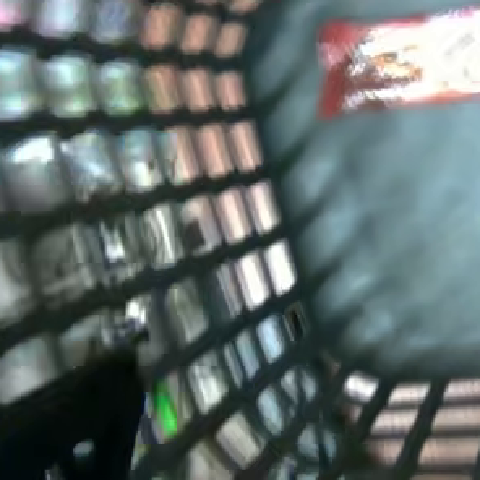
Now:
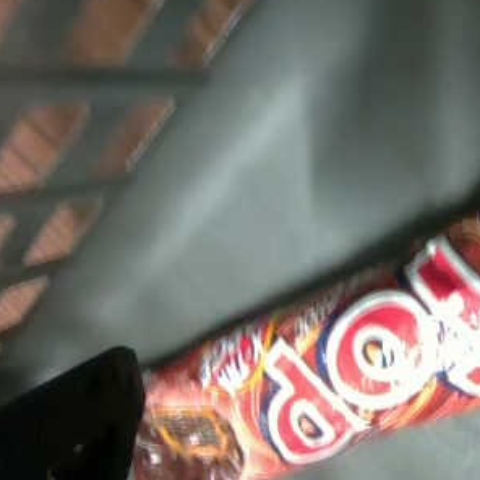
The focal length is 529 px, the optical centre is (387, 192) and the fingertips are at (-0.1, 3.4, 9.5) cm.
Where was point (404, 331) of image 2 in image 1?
out of view
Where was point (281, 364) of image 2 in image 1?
out of view
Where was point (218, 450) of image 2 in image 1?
[409, 70]
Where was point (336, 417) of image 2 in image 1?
out of view
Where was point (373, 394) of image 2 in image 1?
out of view
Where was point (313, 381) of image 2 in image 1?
out of view
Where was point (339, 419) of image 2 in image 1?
out of view
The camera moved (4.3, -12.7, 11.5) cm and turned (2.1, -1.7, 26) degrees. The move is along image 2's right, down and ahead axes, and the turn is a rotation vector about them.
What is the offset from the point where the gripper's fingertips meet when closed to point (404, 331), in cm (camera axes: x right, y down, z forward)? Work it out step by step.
Same point in image 1: out of view, so can't triangulate
Estimated depth: about 11.6 cm
Right of the camera = (x - centre x) * depth / focal length = (404 - 387) * 11.6 / 529 = 0.4 cm
Down from the camera = (y - centre y) * depth / focal length = (331 - 192) * 11.6 / 529 = 3.0 cm
From the fingertips = (right, down, depth) - fingertips = (0.4, 3.0, 11.6) - (-0.1, 3.4, 9.5) = (0.5, -0.4, 2.1) cm
Between the fingers? no
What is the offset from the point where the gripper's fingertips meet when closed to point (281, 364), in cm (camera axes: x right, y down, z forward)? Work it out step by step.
Same point in image 1: out of view, so can't triangulate
Estimated depth: about 13.2 cm
Right of the camera = (x - centre x) * depth / focal length = (281 - 387) * 13.2 / 529 = -2.6 cm
Down from the camera = (y - centre y) * depth / focal length = (364 - 192) * 13.2 / 529 = 4.3 cm
From the fingertips = (right, down, depth) - fingertips = (-2.6, 4.3, 13.2) - (-0.1, 3.4, 9.5) = (-2.5, 0.9, 3.7) cm
Between the fingers? no
